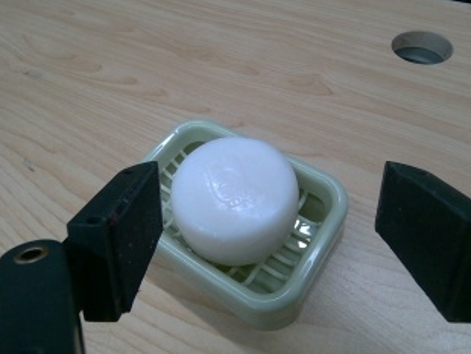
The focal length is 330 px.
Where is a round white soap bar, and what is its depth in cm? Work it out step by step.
Location: (234, 189)
Edges: (233, 137), (233, 265)
Size in the image = 265 - 137 = 128 px
Actual size: about 6.6 cm
Distance from the camera = focal length * actual size / size in the image = 330 * 6.6 / 128 = 17.0 cm
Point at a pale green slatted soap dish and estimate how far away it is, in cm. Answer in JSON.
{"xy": [260, 289], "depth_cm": 15.9}
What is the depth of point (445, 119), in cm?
23.9
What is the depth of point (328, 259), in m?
0.187
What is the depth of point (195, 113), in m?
0.272
